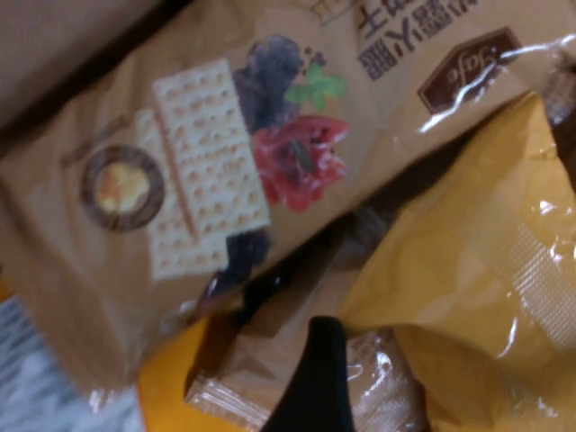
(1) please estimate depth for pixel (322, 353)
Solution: I'd say 0.095 m.
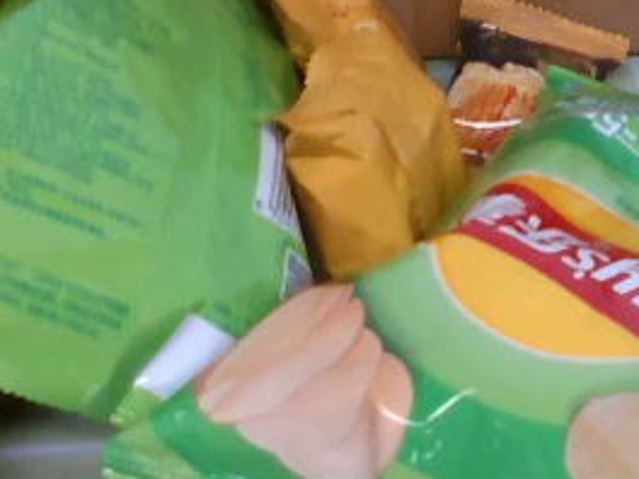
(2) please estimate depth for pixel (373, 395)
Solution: I'd say 0.278 m.
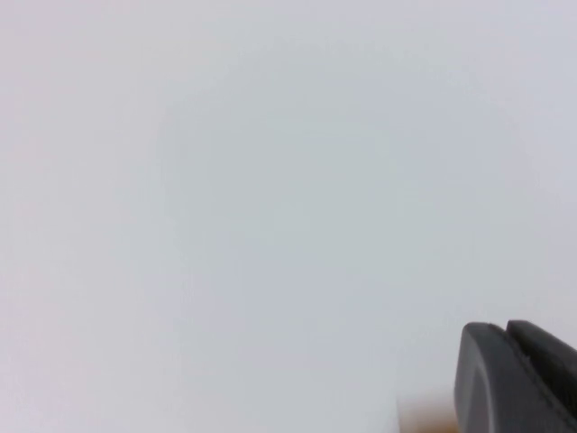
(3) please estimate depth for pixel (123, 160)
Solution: I'd say 0.453 m.
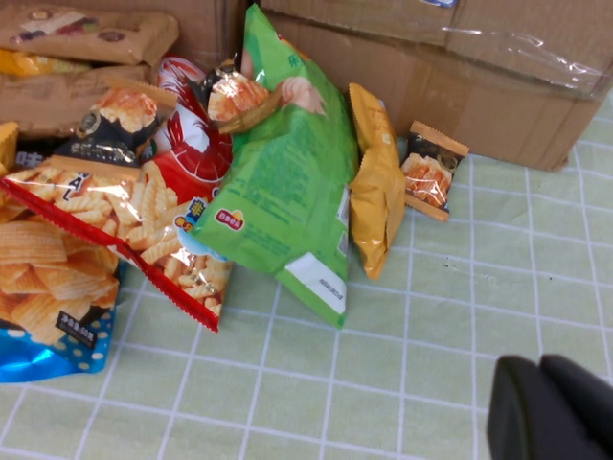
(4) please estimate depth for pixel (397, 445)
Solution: I'd say 0.363 m.
